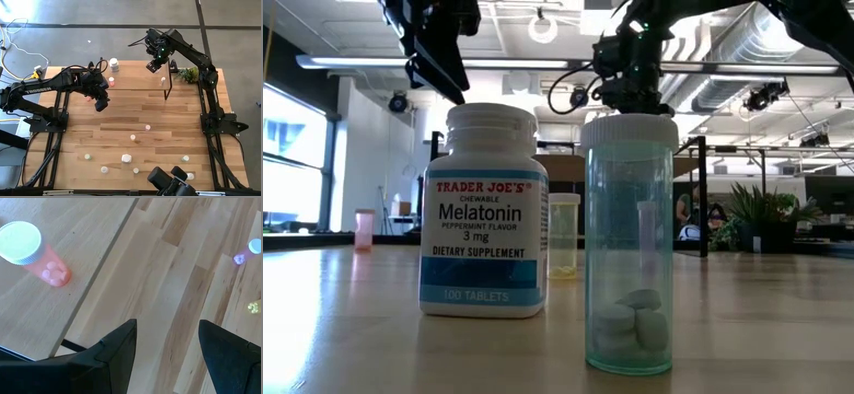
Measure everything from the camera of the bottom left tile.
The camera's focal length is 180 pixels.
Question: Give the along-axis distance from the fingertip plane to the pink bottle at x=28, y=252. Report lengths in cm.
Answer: approx. 1.1 centimeters

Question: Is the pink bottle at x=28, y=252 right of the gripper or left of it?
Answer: left

